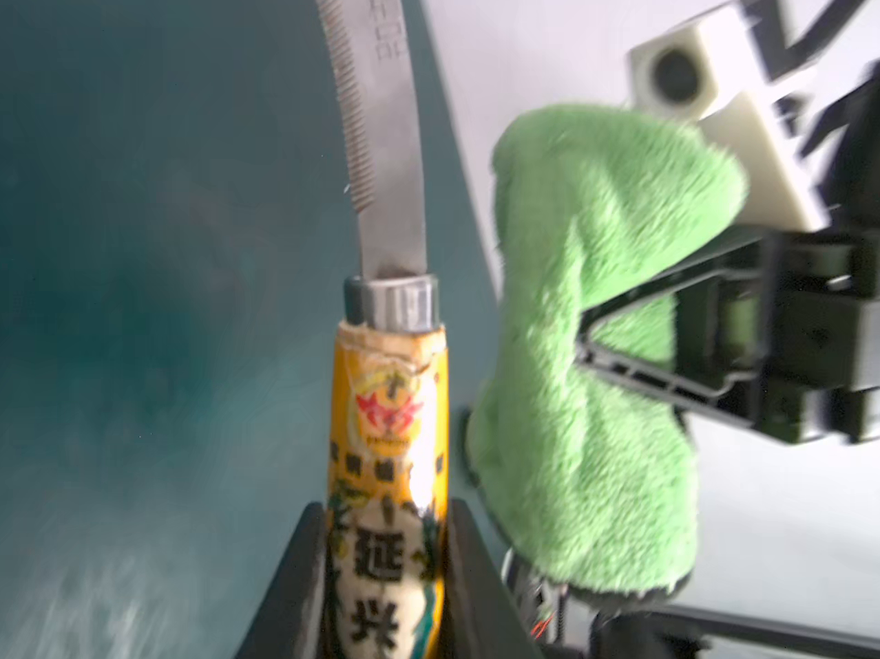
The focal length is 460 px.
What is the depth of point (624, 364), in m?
0.156
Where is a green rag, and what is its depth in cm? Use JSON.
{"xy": [584, 417], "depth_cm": 14.1}
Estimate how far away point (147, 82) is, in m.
0.194
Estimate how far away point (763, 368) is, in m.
0.164
